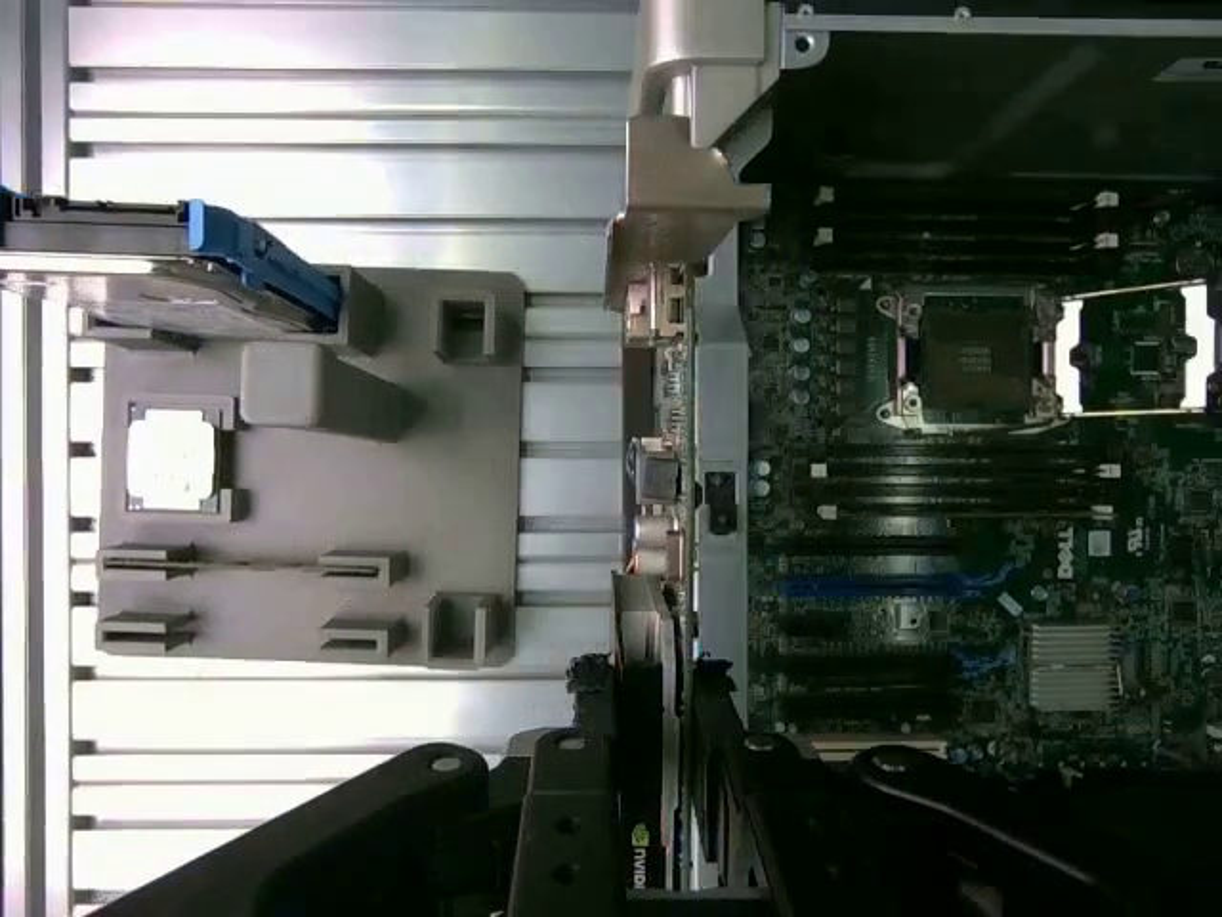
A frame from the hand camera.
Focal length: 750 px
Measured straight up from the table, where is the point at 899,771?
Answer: 287mm
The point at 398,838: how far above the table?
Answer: 301mm
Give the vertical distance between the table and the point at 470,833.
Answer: 294mm
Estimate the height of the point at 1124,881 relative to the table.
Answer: 313mm
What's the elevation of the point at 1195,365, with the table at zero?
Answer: 43mm
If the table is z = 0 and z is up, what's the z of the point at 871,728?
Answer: 0mm
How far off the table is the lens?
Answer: 390mm
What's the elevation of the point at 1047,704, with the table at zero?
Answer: 0mm
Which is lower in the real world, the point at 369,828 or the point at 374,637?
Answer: The point at 374,637
